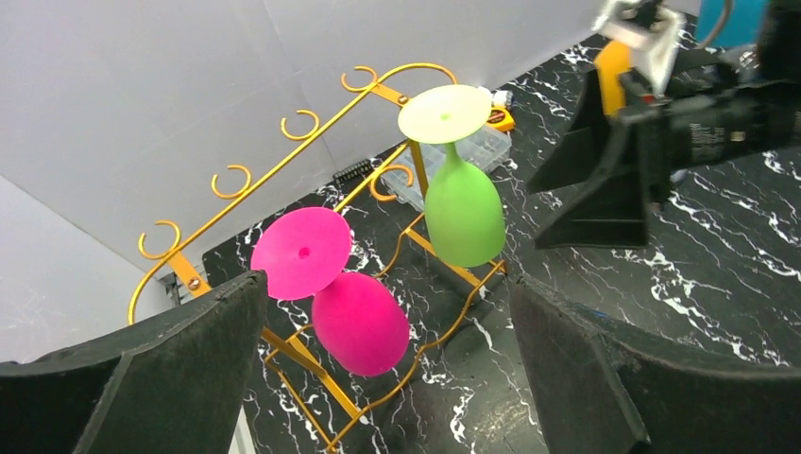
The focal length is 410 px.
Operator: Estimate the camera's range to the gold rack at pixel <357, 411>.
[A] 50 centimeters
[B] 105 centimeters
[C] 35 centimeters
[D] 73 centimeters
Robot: A
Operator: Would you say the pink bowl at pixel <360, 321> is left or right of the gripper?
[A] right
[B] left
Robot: B
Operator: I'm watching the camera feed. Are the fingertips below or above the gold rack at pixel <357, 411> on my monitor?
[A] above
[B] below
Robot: A
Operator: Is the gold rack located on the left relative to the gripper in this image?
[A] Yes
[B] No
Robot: A
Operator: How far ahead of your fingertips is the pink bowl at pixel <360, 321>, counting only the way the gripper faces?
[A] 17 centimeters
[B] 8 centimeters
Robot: B
